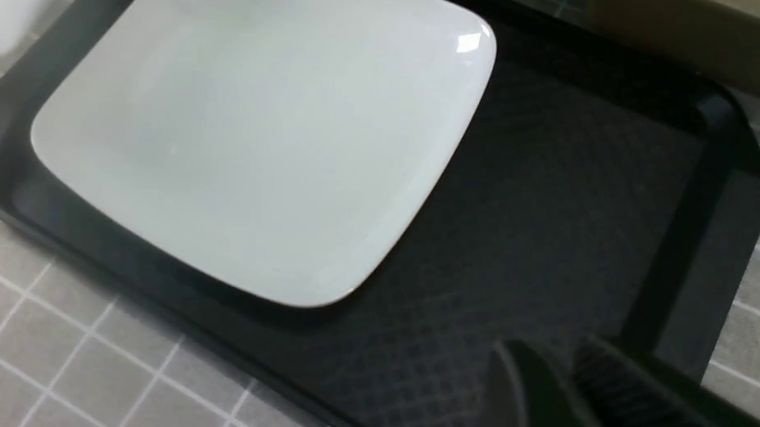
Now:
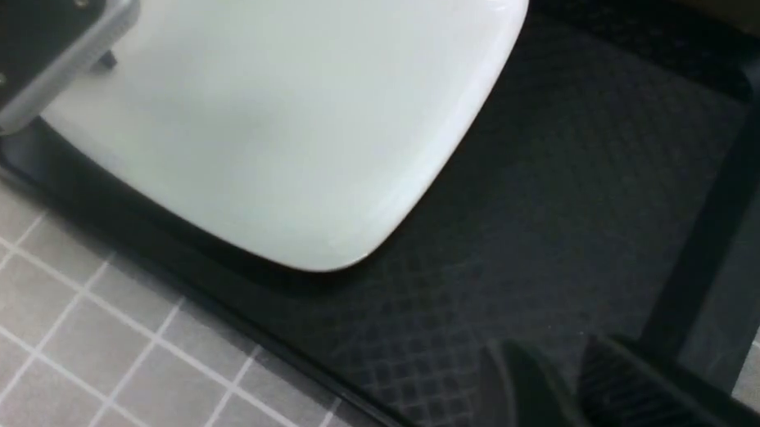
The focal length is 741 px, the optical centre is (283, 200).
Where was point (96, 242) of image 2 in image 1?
[101, 285]
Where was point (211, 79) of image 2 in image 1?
[206, 131]
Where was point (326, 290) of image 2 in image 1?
[316, 324]
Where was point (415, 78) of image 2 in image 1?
[394, 125]
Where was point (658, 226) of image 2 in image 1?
[624, 257]
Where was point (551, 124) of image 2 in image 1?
[522, 164]
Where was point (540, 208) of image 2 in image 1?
[513, 242]
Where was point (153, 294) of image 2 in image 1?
[155, 333]
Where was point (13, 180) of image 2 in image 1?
[24, 229]
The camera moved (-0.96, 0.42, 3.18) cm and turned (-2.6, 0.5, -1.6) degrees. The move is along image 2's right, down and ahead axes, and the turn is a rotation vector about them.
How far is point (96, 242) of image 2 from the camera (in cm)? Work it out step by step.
In image 1: (101, 285)
Lens distortion: small
With the camera's turn undone = (101, 285) rotated by (2.6, -0.5, 1.6) degrees = (93, 246)
Parallax in y = 246 − 242 = 4 px, too small to triangulate
Estimated depth ≈ 40.9 cm
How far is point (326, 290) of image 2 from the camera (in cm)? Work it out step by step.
In image 1: (316, 324)
Lens distortion: small
With the camera's turn undone = (316, 324) rotated by (2.6, -0.5, 1.6) degrees = (306, 290)
Parallax in x = 306 − 326 = -20 px
Pixels from centre = 306 − 283 = 23 px
Depth = (focal length × move right − pixels from centre × move ahead) / parallax = (741 × (-0.96) − 23 × 3.18) / (-20) = (-711.36 − 73.14) / (-20) = -784.5 / (-20) = 39.2 cm
